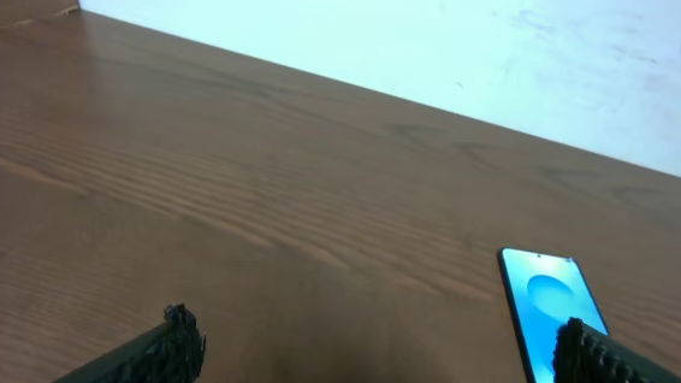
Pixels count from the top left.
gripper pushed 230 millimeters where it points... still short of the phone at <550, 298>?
No

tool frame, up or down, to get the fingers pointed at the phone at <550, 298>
Shift down.

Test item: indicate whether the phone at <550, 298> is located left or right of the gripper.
My answer: right.

